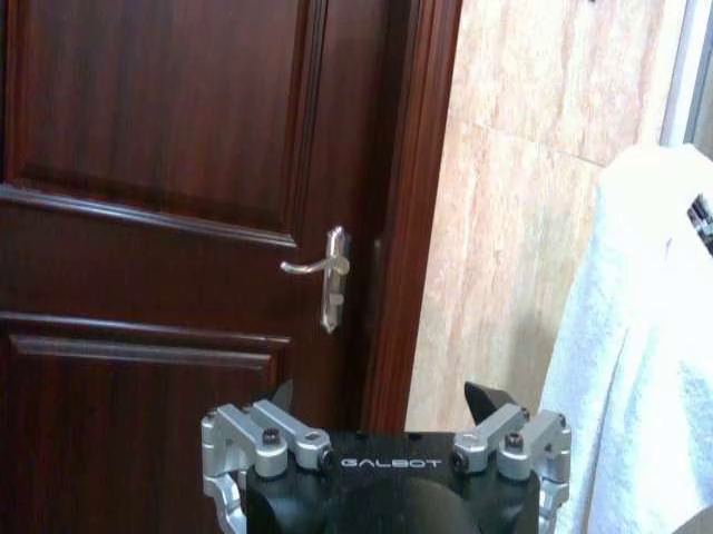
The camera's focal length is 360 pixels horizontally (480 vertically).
depth to pixel (x=204, y=248): 58.5 centimetres.
depth to pixel (x=370, y=439): 13.7 centimetres.
depth to pixel (x=155, y=21): 53.2 centimetres.
depth to pixel (x=150, y=176): 55.2 centimetres.
